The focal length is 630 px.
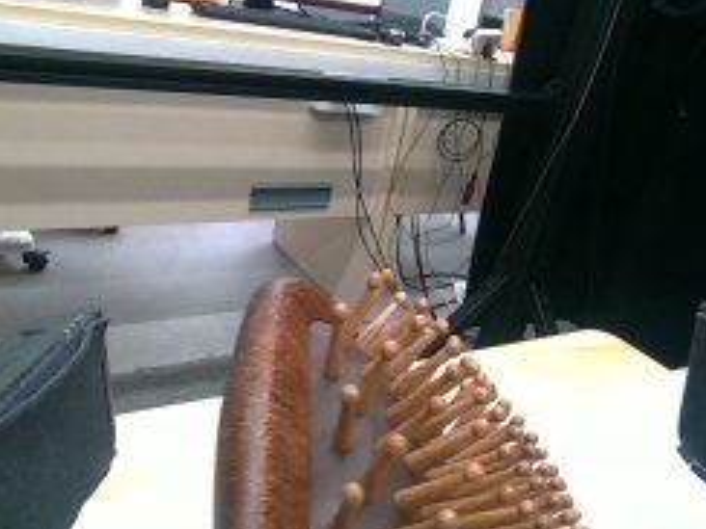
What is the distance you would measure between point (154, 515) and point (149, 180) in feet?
3.688

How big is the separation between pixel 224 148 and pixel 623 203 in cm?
89.6

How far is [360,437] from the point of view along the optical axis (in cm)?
8.4

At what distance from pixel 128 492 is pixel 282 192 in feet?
3.999

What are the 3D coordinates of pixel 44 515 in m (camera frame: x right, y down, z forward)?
(-0.037, 0.030, 0.072)

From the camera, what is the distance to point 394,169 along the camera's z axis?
1.605 meters

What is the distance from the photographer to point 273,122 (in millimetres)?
1390

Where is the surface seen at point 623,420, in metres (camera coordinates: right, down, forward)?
(0.190, 0.110, 0.443)

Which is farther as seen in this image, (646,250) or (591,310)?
(591,310)

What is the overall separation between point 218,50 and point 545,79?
0.669 metres

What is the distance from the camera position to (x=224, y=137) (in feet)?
4.442

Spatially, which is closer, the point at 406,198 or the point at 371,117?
the point at 371,117

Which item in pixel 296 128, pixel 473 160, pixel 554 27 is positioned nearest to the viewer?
pixel 554 27

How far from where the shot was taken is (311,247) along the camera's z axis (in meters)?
1.933

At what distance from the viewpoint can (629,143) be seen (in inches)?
54.30

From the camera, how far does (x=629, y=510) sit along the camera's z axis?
14.17 inches

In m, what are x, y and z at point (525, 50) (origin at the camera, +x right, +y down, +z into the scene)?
(0.348, -0.434, 1.307)

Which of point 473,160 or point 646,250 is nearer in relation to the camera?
point 646,250

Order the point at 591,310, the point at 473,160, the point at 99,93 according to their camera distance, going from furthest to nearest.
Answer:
the point at 473,160 > the point at 591,310 > the point at 99,93

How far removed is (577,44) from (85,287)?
4.396 ft

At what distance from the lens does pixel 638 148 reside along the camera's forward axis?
138.5 cm

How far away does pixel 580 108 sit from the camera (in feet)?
4.287

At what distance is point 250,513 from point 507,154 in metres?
1.385
